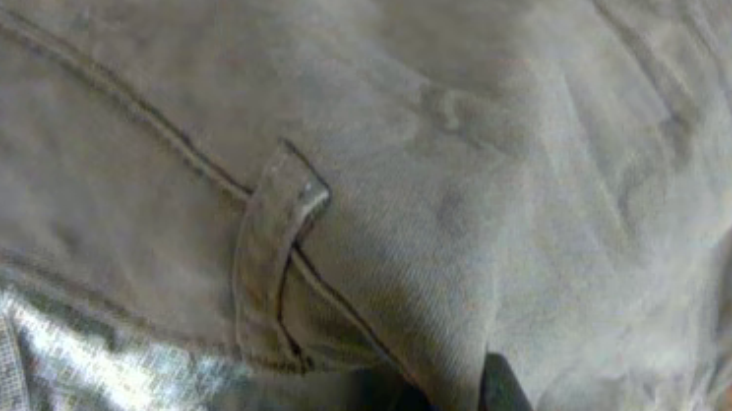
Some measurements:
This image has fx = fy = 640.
The camera depth at the spot at pixel (268, 380) is 199 mm.
The camera depth at the spot at pixel (231, 242) is 192 mm.
The camera depth at the spot at pixel (307, 219) is 191 mm.
